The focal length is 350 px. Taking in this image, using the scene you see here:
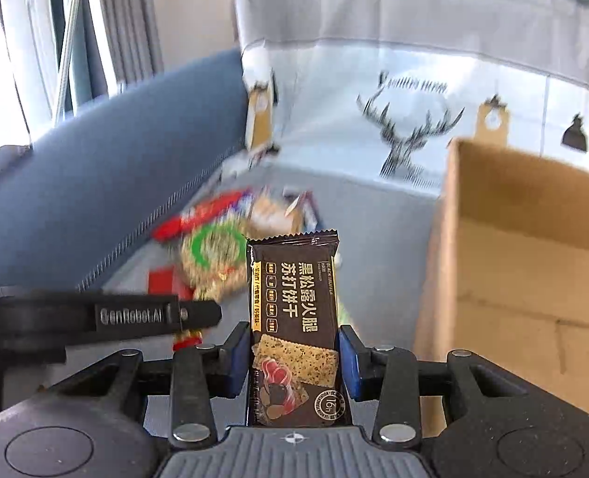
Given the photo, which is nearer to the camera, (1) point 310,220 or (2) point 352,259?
(2) point 352,259

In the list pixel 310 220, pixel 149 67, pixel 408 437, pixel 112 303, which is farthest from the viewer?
pixel 149 67

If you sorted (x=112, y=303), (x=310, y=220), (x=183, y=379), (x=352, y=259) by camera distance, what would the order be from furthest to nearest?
(x=310, y=220)
(x=352, y=259)
(x=112, y=303)
(x=183, y=379)

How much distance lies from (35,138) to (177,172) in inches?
7.61

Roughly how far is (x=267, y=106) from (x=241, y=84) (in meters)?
0.062

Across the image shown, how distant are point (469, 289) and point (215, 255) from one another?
0.254 m

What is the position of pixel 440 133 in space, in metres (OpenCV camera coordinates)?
(0.249, -0.183, 0.543)

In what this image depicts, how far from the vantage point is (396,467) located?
1.83 inches

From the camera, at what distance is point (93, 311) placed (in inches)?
4.13

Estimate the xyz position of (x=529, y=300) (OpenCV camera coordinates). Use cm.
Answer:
(23.3, 5.9, 28.5)

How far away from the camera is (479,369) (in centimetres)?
7.7

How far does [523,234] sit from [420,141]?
26.1cm

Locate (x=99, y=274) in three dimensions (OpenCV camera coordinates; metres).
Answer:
(-0.211, 0.037, 0.334)

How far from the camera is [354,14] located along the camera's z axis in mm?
530

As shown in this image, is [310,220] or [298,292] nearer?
[298,292]

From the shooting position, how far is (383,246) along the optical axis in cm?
40.1

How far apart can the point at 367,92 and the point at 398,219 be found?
10.65 inches

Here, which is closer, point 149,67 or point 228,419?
point 228,419

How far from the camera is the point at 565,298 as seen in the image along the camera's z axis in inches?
11.01

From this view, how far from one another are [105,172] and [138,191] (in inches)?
2.14

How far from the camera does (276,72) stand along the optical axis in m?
0.618

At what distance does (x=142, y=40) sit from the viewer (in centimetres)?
82.5

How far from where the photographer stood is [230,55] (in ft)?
1.982
